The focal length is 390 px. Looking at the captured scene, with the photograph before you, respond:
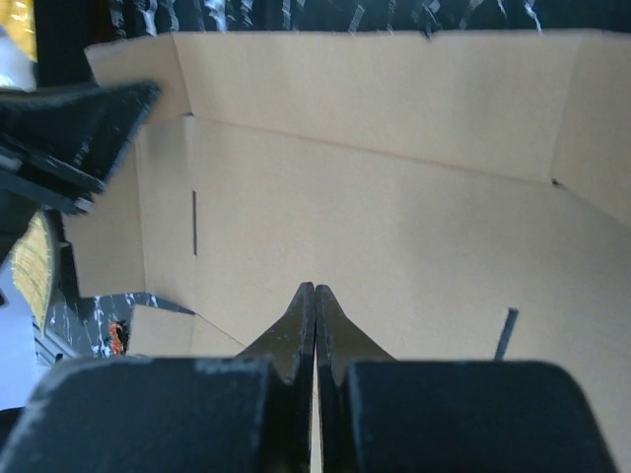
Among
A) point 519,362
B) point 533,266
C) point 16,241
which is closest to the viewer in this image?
point 519,362

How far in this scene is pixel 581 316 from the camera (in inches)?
6.72

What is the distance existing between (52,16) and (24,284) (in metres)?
0.442

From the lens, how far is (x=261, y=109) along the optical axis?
26.4cm

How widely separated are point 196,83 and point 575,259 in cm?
27.1

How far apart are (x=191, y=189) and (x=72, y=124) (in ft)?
0.348

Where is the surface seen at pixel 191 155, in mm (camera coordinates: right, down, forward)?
(-109, -73, 328)

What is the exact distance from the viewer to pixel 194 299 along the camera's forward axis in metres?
0.362

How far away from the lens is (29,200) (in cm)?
24.6

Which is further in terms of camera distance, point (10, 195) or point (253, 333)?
point (253, 333)

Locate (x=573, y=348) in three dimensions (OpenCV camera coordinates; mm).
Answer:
(116, 49, 174)

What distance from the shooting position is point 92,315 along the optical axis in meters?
0.528

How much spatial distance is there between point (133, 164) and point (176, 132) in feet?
0.253

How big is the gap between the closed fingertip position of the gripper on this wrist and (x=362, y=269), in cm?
9.4

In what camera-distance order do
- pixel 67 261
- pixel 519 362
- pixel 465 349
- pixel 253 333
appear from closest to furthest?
pixel 519 362 → pixel 465 349 → pixel 253 333 → pixel 67 261

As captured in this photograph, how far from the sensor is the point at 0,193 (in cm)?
23.1

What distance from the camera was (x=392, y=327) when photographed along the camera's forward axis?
0.232 metres

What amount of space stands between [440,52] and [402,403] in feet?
0.636

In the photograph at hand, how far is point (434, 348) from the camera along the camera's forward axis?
0.217m

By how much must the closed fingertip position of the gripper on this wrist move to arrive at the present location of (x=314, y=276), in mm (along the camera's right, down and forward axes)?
(-2, 5, 115)

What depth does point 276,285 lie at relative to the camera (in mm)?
290

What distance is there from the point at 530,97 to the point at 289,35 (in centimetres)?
14.3

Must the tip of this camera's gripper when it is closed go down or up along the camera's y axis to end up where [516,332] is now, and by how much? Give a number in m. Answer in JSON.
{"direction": "down", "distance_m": 0.026}

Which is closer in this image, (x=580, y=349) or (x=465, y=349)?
(x=580, y=349)

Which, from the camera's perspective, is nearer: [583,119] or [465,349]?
[583,119]

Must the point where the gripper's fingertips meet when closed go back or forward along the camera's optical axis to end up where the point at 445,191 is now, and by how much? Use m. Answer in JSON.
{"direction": "forward", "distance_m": 0.049}

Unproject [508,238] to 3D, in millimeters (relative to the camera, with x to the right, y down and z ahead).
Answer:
(91, -1, 184)
